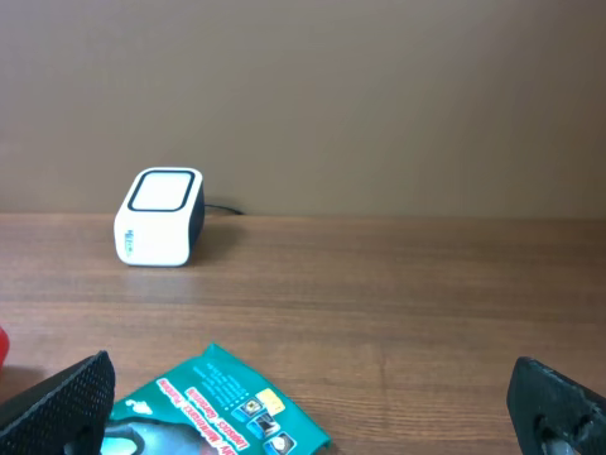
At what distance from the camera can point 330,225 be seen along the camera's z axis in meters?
0.608

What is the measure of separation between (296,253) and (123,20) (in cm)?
37.7

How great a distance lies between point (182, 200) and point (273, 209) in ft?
0.544

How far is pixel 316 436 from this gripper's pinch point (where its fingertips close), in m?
0.201

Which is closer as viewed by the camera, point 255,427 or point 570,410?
point 570,410

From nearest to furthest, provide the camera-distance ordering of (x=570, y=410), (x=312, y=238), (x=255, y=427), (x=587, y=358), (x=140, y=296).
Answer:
(x=570, y=410), (x=255, y=427), (x=587, y=358), (x=140, y=296), (x=312, y=238)

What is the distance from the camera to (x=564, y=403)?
0.073m

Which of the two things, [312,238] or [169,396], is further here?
[312,238]

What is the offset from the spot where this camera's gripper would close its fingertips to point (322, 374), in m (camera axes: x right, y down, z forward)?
(0.015, 0.089, 0.248)

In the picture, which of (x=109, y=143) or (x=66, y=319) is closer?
(x=66, y=319)

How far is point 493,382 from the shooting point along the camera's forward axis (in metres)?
0.333

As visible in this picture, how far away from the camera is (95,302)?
17.18 inches

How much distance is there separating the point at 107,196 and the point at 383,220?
0.426 m

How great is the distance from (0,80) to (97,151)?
5.97 inches

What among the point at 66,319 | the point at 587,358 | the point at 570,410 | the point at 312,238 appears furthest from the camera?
the point at 312,238

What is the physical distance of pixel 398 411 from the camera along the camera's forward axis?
1.014ft

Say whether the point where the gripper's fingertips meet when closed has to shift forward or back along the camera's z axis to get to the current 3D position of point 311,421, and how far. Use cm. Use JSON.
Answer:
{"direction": "forward", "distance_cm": 18.4}

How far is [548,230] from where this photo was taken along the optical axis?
1.938ft

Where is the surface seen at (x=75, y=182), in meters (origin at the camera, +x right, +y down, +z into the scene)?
(-0.349, -0.069, 0.631)

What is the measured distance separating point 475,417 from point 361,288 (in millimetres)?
184

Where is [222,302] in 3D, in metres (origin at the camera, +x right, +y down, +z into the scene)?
(-0.084, 0.079, 0.435)

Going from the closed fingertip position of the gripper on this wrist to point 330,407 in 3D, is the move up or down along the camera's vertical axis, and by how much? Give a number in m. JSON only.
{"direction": "down", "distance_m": 0.103}

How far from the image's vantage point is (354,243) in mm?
558

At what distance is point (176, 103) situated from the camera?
1.888ft

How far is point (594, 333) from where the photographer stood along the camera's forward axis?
1.274 ft

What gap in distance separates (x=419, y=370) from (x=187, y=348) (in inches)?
8.10

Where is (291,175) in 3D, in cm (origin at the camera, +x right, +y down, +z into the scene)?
(-1.8, -7.9, 61.6)
